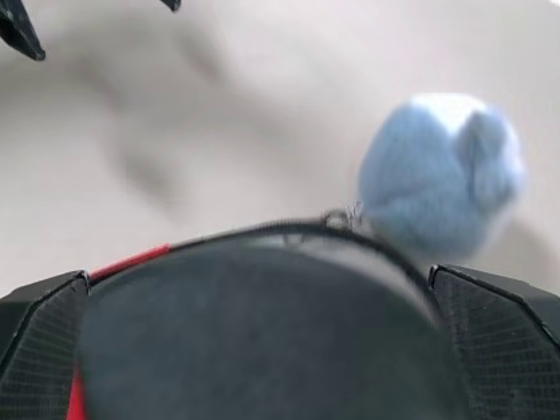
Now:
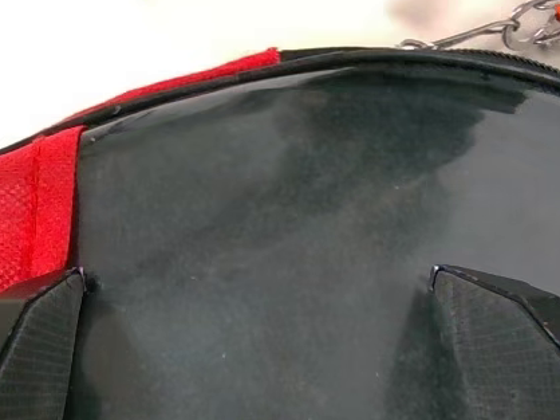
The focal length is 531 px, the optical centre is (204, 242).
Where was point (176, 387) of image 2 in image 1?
out of view
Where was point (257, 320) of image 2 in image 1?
out of view
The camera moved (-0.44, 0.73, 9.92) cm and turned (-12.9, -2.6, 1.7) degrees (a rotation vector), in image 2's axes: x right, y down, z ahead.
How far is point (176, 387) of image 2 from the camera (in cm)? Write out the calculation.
In image 1: out of view, so can't triangulate
Depth ≈ 9.7 cm
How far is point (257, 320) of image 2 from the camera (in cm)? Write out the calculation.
In image 1: out of view, so can't triangulate
Depth ≈ 10.3 cm
